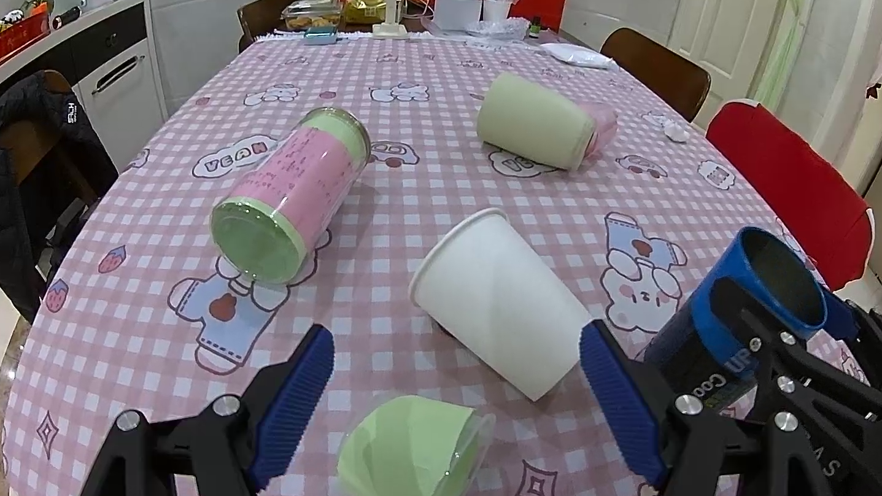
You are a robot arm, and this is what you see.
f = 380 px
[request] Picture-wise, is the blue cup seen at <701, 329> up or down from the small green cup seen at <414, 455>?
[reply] up
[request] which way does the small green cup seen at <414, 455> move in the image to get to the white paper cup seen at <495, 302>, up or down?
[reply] up
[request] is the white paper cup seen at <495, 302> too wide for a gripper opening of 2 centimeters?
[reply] yep
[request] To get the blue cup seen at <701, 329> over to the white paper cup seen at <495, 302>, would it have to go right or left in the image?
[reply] left
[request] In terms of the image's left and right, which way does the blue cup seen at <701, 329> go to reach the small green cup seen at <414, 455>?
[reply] left
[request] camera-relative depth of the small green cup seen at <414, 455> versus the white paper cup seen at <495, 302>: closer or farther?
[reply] closer
